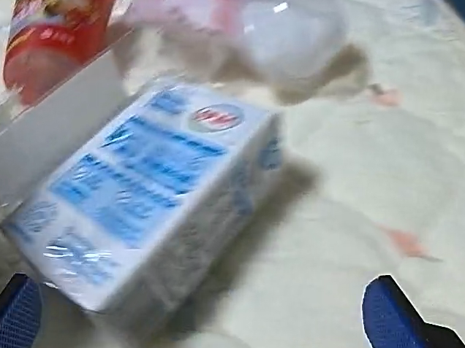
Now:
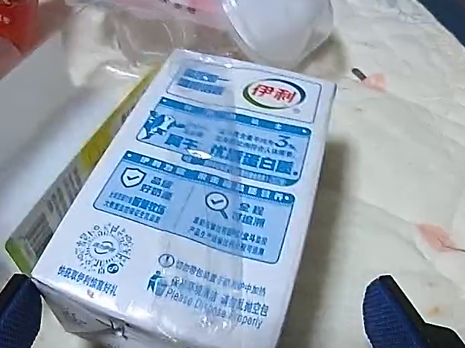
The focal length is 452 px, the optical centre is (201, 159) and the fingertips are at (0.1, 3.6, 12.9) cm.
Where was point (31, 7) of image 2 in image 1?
[97, 28]
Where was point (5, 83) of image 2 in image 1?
[61, 90]
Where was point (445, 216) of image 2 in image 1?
[421, 224]
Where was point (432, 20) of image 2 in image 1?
out of view
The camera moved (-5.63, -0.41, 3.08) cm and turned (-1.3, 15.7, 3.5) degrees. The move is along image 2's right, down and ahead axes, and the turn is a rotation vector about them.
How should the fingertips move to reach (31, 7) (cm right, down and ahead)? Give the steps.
Match in image 1: (97, 28)
Lens distortion: too large to triangulate
Estimated depth: about 21.3 cm
Right of the camera: about -8.8 cm
Down from the camera: about -7.9 cm
From the fingertips = (right, down, depth) - fingertips = (-8.8, -7.9, 21.3) - (0.1, 3.6, 12.9) = (-8.9, -11.5, 8.4) cm
Between the fingers? no
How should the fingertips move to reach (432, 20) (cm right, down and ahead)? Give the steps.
Match in image 1: out of view, so can't triangulate
Estimated depth: about 26.1 cm
Right of the camera: about 15.3 cm
Down from the camera: about -9.2 cm
From the fingertips = (right, down, depth) - fingertips = (15.3, -9.2, 26.1) - (0.1, 3.6, 12.9) = (15.2, -12.8, 13.2) cm
Between the fingers? no
